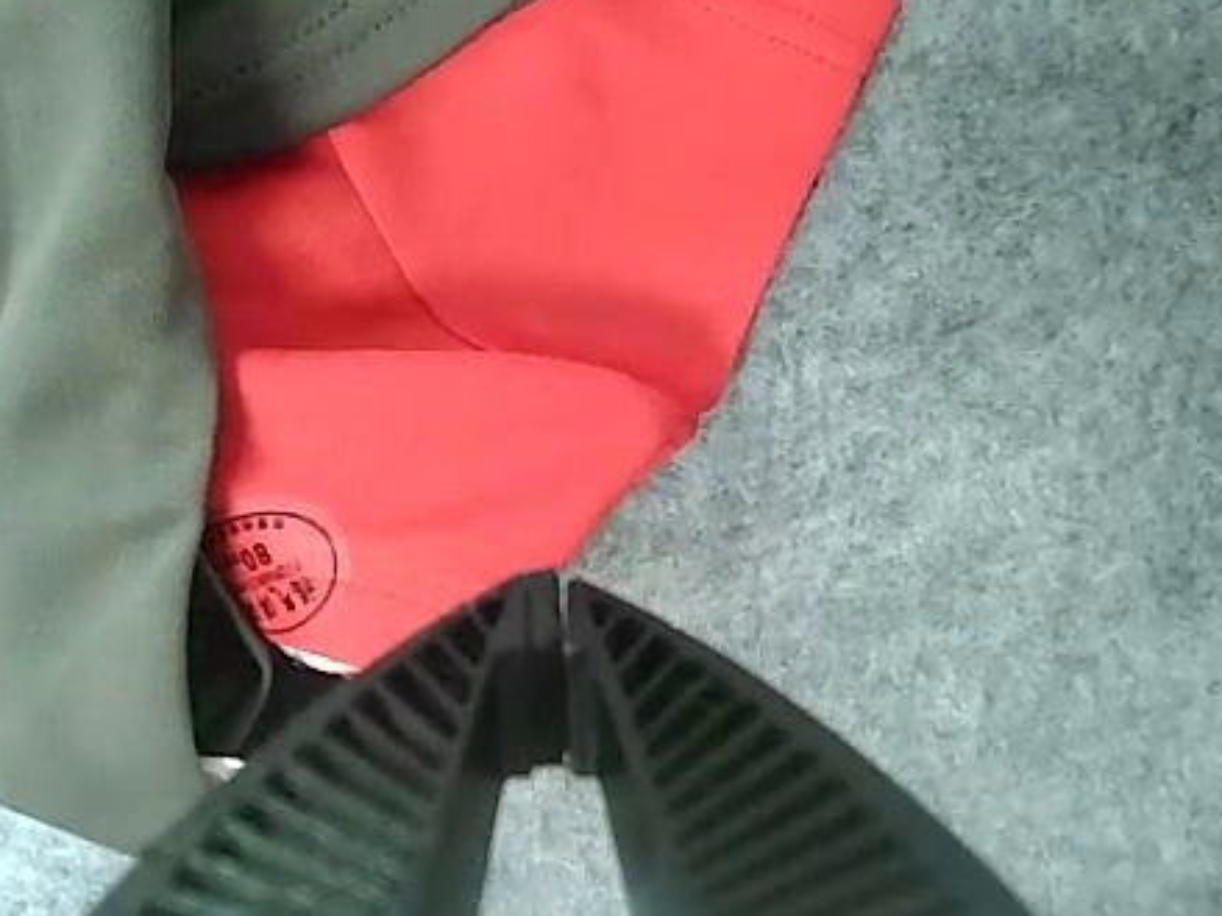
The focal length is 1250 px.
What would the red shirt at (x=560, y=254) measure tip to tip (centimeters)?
13.5 cm
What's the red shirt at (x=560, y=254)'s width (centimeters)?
8.2 cm
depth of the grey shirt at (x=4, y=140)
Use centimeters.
20.1 cm
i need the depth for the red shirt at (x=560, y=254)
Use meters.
0.238 m
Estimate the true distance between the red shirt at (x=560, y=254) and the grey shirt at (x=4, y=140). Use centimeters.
9.5 cm
